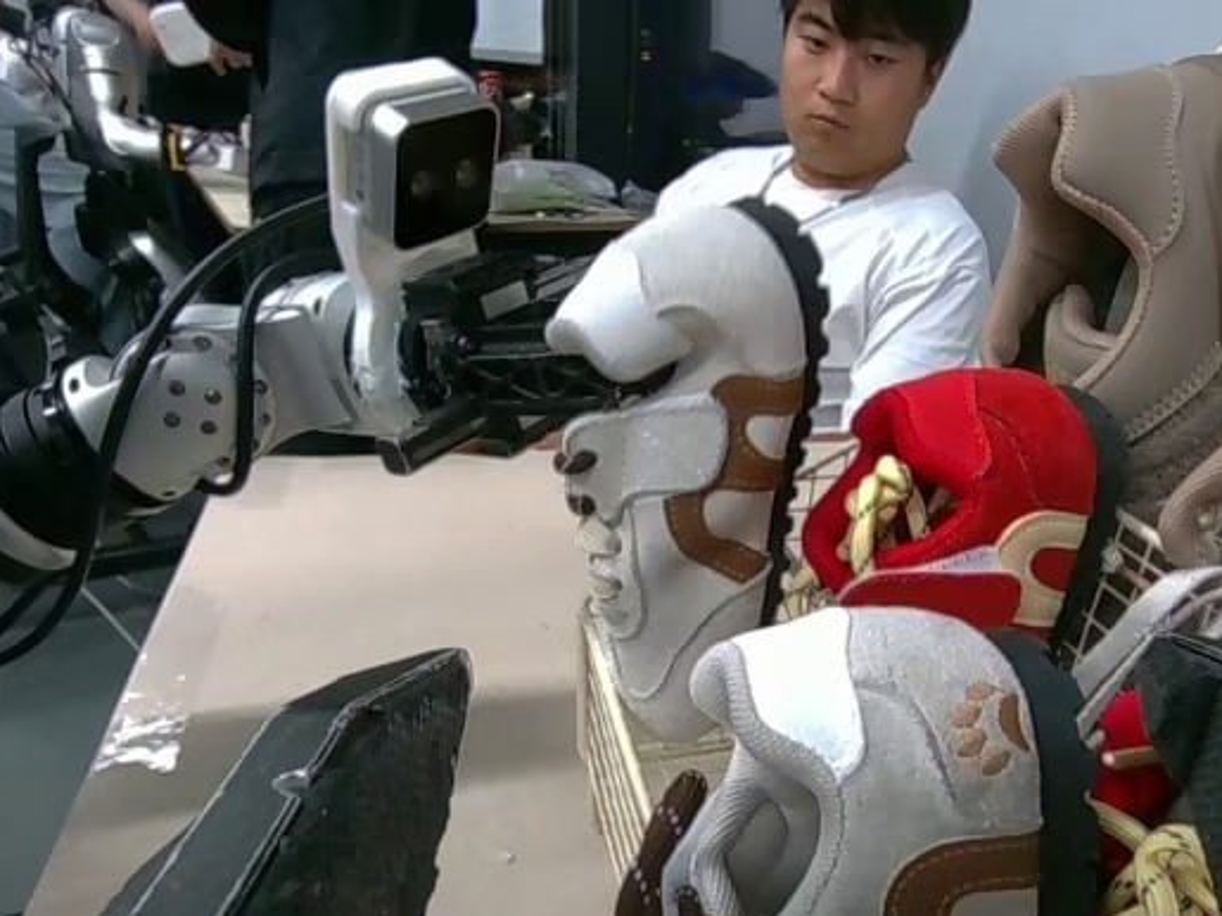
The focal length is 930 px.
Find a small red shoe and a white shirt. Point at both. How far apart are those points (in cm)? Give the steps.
Small red shoe: at (969, 511), depth ≈ 23.0 cm
White shirt: at (902, 247), depth ≈ 96.9 cm
Offset across the image ≈ 35.5 cm
Depth offset = 96.9 - 23.0 = 73.9 cm
Total distance = √(offset across the image² + depth offset²) = √(35.5² + 73.9²) = 82.0 cm
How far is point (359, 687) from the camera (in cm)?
8.2
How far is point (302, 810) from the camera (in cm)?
6.6
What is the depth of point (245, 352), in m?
0.330
